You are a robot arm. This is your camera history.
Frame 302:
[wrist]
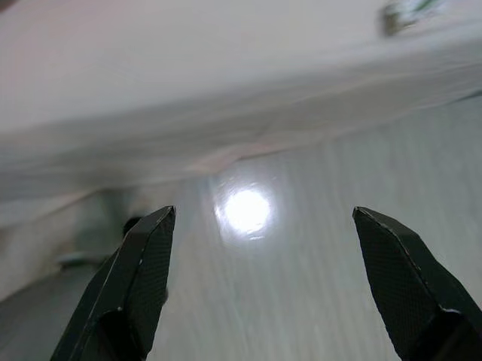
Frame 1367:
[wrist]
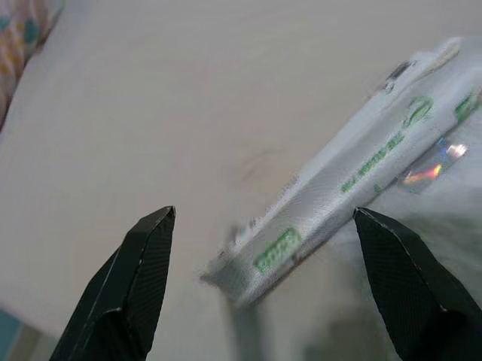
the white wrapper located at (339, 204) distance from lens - 0.111 m
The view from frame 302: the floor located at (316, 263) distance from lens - 0.637 m
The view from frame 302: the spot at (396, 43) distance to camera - 0.244 m
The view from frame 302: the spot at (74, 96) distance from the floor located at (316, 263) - 0.563 m
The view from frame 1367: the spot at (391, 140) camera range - 0.108 m
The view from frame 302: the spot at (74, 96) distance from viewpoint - 0.203 m
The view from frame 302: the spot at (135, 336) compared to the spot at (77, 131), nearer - the spot at (135, 336)
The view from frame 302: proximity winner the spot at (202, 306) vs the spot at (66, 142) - the spot at (66, 142)
